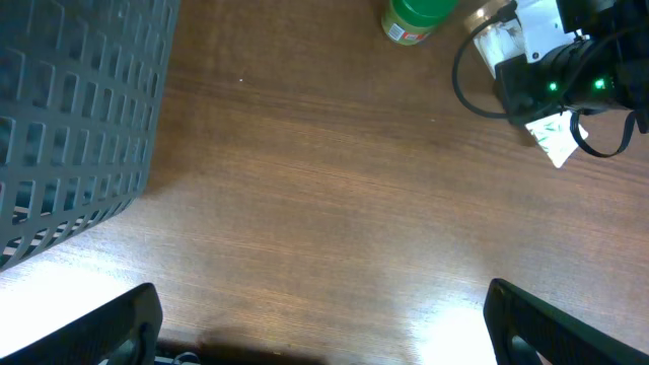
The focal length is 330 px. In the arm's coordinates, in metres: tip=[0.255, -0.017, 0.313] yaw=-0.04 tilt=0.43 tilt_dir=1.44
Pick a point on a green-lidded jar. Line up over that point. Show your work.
Green-lidded jar: pixel (413, 16)
Spot straight below the gripper: (314, 203)
Error right in the picture ≈ 0.101 m
Error up in the picture ≈ 0.203 m
Picture right, in the arm's axes = (cos(yaw), sin(yaw)) = (cos(-0.04), sin(-0.04)) = (0.999, -0.040)
Picture up, in the arm's axes = (-sin(yaw), cos(yaw)) = (0.040, 0.999)
Move = error right × picture right + error up × picture up = 0.101 × (0.999, -0.040) + 0.203 × (0.040, 0.999) = (0.109, 0.199) m
Goal = tip + move = (0.255, -0.017) + (0.109, 0.199) = (0.364, 0.182) m
Distance to move = √(0.109² + 0.199²) = 0.227 m
Lined up to begin with (within 0.02 m)? 0.227 ≥ 0.02, so no
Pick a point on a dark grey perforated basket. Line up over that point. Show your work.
Dark grey perforated basket: pixel (86, 47)
Spot straight below the gripper: (314, 203)
Error right in the picture ≈ -0.163 m
Error up in the picture ≈ 0.124 m
Picture right, in the arm's axes = (cos(yaw), sin(yaw)) = (cos(-0.04), sin(-0.04)) = (0.999, -0.040)
Picture up, in the arm's axes = (-sin(yaw), cos(yaw)) = (0.040, 0.999)
Move = error right × picture right + error up × picture up = -0.163 × (0.999, -0.040) + 0.124 × (0.040, 0.999) = (-0.158, 0.130) m
Goal = tip + move = (0.255, -0.017) + (-0.158, 0.130) = (0.097, 0.113) m
Distance to move = √((-0.158)² + 0.130²) = 0.205 m
Lined up to begin with (within 0.02 m)? 0.205 ≥ 0.02, so no
